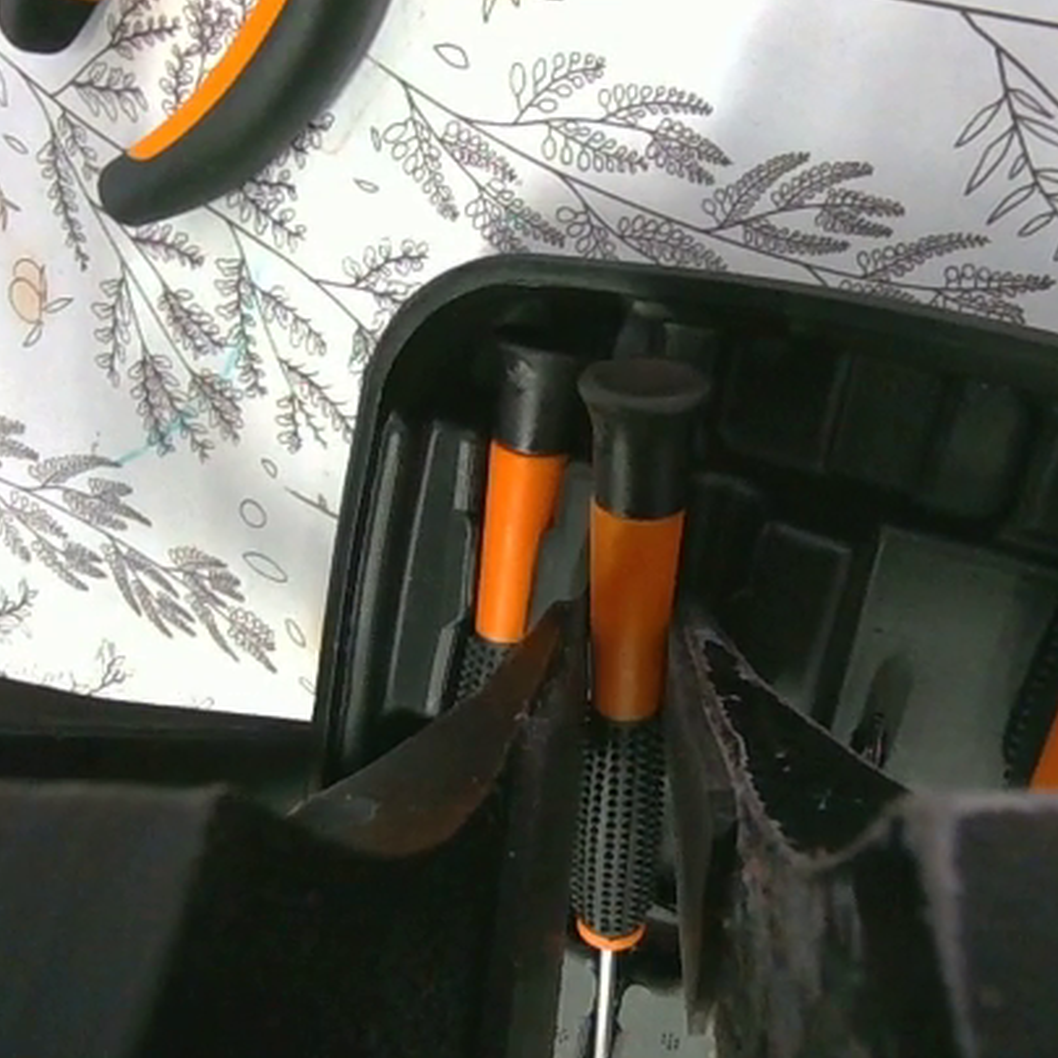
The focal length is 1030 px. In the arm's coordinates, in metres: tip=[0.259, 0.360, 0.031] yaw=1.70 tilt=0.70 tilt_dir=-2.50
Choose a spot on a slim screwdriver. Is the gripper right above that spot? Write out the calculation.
Slim screwdriver: at (641, 400)
Going straight down, the gripper lands at: (687, 568)
Error right in the picture ~ 0.011 m, after correcting for the viewing angle (in raw pixels, the point is left of the landing spot)
Error up in the picture ~ 0.038 m
Picture right, in the arm's axes = (cos(yaw), sin(yaw)) = (cos(1.70), sin(1.70)) = (-0.129, 0.992)
Picture up, in the arm's axes = (-sin(yaw), cos(yaw)) = (-0.992, -0.129)
Move = error right * picture right + error up * picture up = 0.011 * (-0.129, 0.992) + 0.038 * (-0.992, -0.129) = (-0.039, 0.006) m
New position = tip + move = (0.259, 0.360) + (-0.039, 0.006) = (0.220, 0.366) m
Length of the move = sqrt((-0.039)**2 + 0.006**2) = 0.039 m
Lined up (within 0.02 m)? 0.039 >= 0.02, so no
